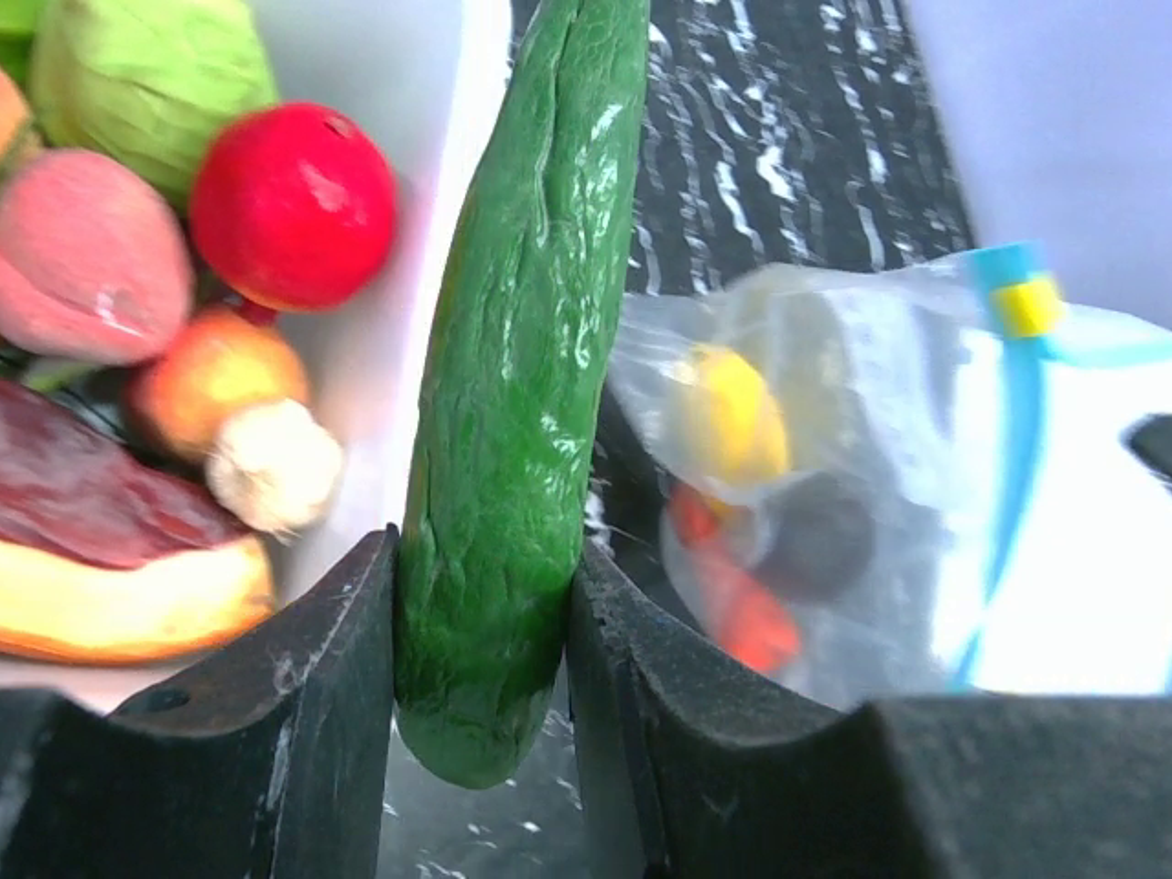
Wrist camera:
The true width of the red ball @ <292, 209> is 7 cm.
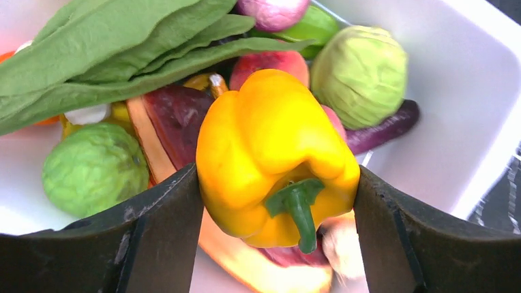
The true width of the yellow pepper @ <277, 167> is 6 cm.
